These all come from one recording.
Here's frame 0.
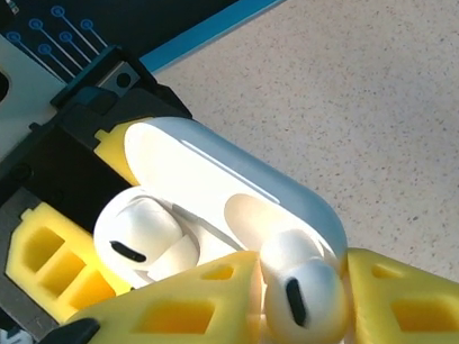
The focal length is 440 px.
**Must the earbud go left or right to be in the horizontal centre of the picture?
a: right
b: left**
b

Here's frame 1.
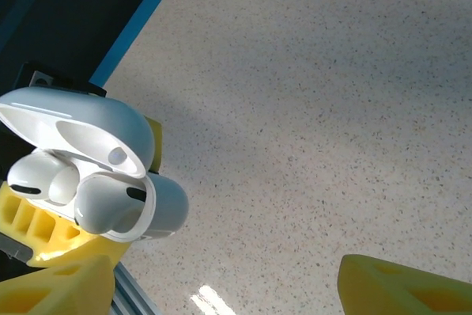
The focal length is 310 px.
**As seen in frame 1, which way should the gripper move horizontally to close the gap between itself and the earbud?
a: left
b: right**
a

